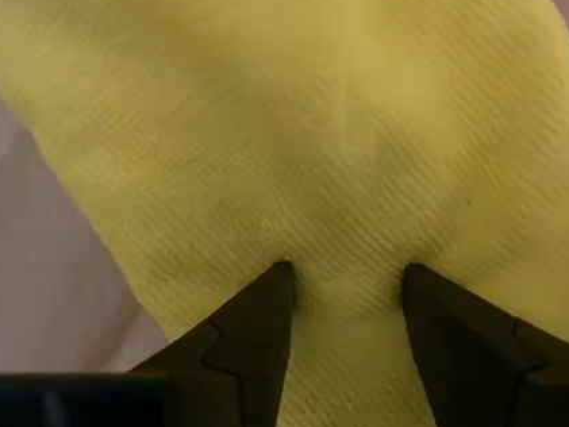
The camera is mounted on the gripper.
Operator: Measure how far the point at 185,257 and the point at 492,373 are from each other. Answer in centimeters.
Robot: 6.8
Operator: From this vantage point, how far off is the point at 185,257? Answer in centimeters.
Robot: 10.3
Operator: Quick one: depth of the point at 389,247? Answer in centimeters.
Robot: 10.1
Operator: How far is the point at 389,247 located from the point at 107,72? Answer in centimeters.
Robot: 7.7
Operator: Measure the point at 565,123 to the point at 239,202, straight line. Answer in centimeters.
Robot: 7.6
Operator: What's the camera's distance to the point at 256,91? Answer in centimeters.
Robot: 9.9
